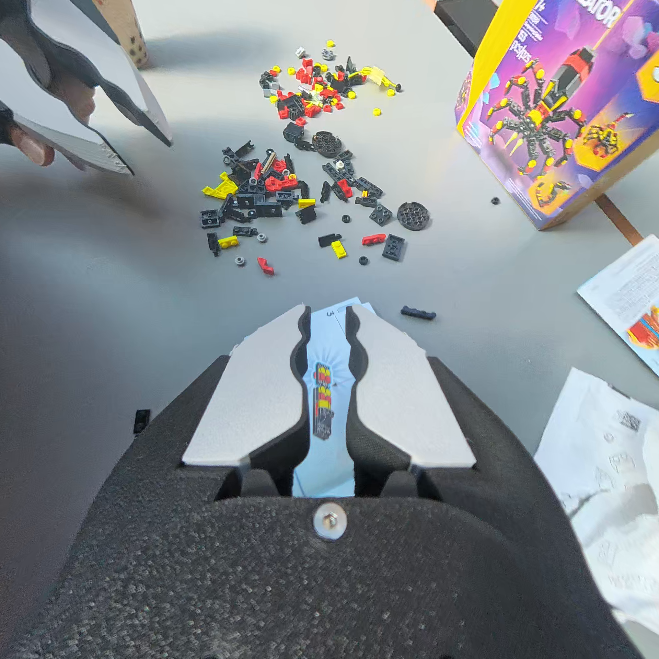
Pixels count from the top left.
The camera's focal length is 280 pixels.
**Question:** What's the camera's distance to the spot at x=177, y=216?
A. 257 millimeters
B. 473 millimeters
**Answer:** A

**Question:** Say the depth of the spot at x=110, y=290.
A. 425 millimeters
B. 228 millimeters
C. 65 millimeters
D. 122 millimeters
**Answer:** B

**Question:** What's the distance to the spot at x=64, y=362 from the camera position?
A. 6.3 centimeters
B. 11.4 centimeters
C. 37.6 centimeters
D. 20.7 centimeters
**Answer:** D

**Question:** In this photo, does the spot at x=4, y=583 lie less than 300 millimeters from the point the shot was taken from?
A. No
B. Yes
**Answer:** B

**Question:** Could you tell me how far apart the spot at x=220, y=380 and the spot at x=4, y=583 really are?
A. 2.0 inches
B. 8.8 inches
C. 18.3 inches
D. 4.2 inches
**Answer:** B

